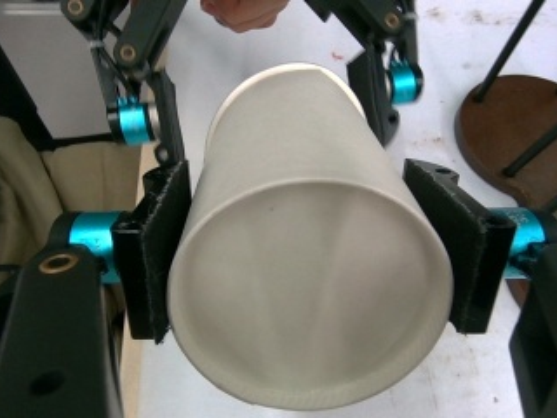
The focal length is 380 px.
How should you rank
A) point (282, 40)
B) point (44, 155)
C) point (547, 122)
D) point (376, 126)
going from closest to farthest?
point (376, 126)
point (547, 122)
point (282, 40)
point (44, 155)

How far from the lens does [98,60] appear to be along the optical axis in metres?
0.133

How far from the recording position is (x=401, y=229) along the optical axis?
0.232 ft

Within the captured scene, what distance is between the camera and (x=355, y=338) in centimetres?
8.2

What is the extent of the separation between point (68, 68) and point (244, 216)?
133.5cm

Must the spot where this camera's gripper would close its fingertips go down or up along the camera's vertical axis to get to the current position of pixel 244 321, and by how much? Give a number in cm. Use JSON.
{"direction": "down", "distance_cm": 1.7}

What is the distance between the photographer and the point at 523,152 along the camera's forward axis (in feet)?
0.797

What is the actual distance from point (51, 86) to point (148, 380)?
1.190 m

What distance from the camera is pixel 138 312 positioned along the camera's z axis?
78mm

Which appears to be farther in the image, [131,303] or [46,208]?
[46,208]

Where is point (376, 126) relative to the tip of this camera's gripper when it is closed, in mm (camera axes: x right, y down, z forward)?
(35, -40, 42)

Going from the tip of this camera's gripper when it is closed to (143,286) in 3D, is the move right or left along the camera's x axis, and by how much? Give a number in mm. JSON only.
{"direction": "left", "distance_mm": 32}

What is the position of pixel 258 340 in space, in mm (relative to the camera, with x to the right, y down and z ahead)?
(-4, 29, 82)

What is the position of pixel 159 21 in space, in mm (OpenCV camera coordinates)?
(-42, -65, 130)

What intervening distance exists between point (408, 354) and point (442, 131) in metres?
0.245

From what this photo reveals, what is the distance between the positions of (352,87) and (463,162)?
0.151m

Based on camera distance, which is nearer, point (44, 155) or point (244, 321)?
point (244, 321)

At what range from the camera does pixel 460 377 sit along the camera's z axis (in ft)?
0.704

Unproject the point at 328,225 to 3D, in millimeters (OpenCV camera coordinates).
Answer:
(9, 3, 70)

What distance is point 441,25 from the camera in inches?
13.44

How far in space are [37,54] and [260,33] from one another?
1.178 meters

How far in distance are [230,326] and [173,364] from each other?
0.158 m

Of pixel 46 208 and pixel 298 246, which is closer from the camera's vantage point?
pixel 298 246

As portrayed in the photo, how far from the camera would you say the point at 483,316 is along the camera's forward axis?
82 millimetres

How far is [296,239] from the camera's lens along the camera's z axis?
0.071 metres

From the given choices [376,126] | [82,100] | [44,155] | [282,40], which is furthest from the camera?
[82,100]

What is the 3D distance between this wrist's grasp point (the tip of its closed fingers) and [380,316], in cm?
4.0
